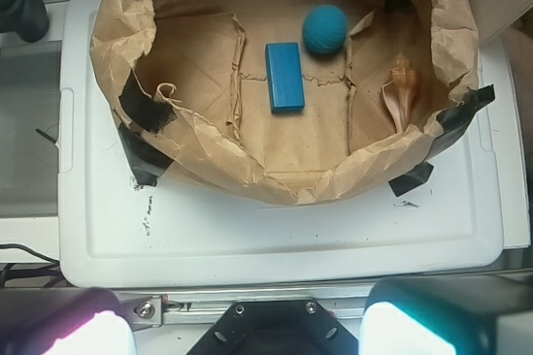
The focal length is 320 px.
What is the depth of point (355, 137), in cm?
29.6
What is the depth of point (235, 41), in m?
0.305
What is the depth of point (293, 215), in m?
0.292
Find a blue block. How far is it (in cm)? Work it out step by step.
Location: (284, 77)
Opposite edges: (281, 43), (288, 112)
Size in the image = sqrt((288 - 281)^2 + (112 - 43)^2) = 69 px
Physical size ≈ 6.5 cm
Depth = focal length * physical size / size in the image = 320 * 6.5 / 69 = 30.1 cm
